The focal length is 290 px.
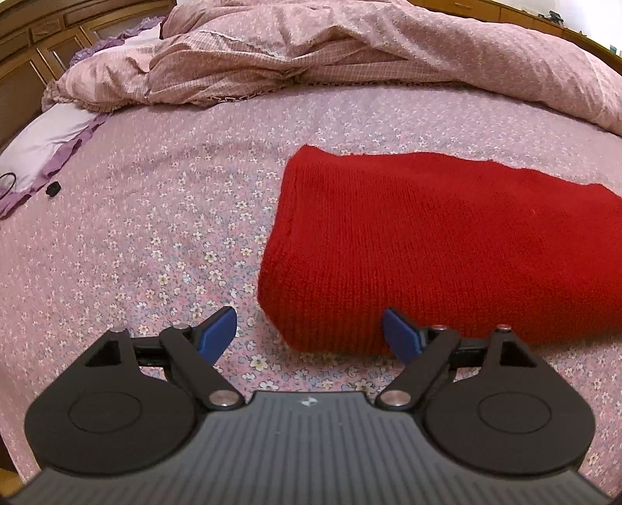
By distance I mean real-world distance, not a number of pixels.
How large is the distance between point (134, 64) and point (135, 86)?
73mm

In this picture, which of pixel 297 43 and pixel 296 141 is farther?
pixel 297 43

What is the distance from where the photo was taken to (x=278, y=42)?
0.452 meters

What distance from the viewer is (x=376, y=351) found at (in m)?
0.161

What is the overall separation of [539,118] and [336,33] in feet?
1.441

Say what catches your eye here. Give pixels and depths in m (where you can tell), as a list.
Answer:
- crumpled pink duvet [350,58]: 0.454 m
- lilac pillow [47,144]
- pink flowered bedsheet [156,218]: 0.282 m
- red knitted garment [447,241]: 0.186 m

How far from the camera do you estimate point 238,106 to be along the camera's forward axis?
467 mm

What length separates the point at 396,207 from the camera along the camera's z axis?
212 mm

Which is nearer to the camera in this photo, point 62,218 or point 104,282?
point 104,282

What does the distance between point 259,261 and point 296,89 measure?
1.327 feet

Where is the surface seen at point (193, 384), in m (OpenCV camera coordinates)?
(-0.030, 0.036, 0.063)

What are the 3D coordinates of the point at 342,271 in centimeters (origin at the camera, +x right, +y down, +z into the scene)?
(1.8, 1.6, 16.5)

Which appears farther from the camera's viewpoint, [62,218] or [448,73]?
[448,73]

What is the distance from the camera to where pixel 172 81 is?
469mm

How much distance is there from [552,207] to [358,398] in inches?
11.41

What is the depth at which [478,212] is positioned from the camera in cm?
20.7

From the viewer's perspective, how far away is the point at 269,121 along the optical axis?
41.5 centimetres

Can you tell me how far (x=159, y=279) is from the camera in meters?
0.226
